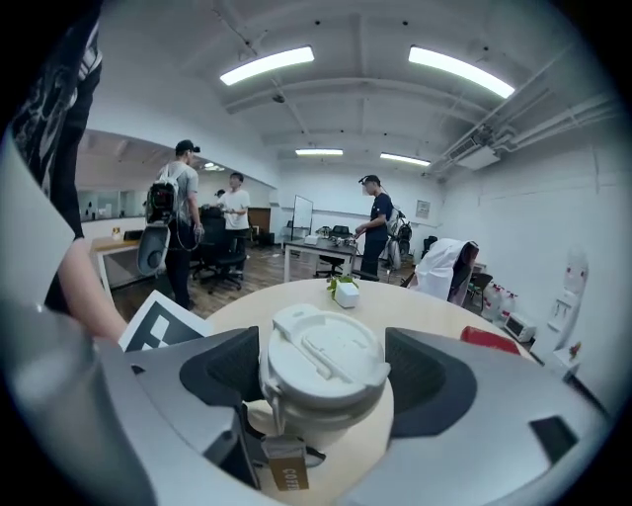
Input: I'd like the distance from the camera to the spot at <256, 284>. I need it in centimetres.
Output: 230.3
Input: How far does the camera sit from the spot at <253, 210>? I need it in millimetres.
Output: 4913
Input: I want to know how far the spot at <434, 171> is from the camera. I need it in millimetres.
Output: 3497
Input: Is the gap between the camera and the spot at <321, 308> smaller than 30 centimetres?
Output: no
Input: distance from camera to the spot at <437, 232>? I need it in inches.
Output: 161.6
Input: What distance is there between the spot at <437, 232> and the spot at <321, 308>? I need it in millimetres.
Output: 5389
